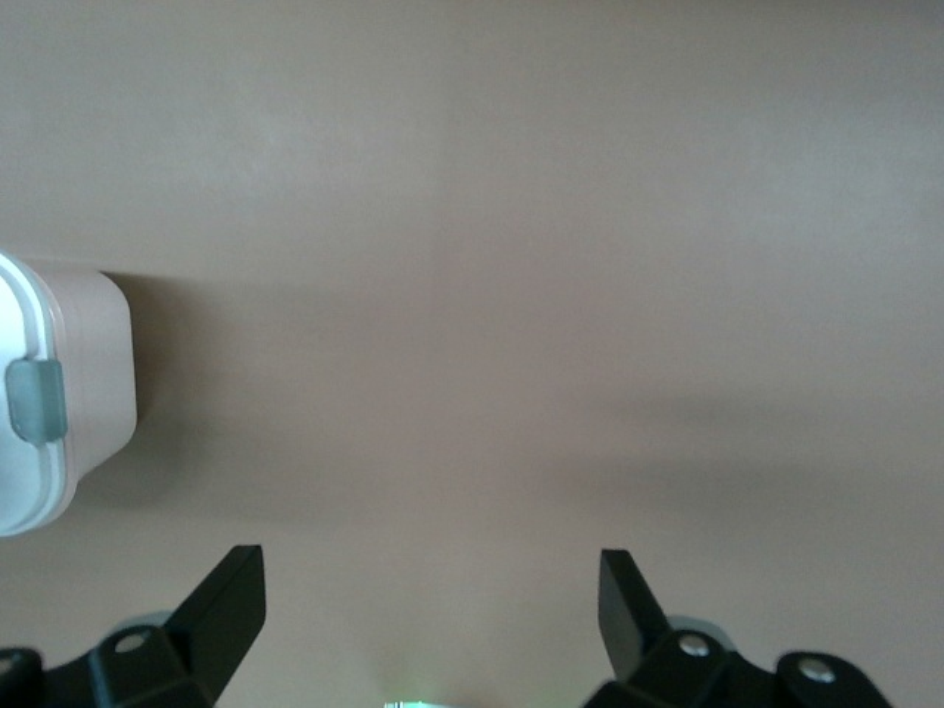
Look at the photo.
Compared with the fingertips, the lid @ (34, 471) sits off to the side by thirty centimetres to the left.
Ignoring sideways offset, the lid is ahead of the fingertips along the tool axis by twenty-four centimetres.
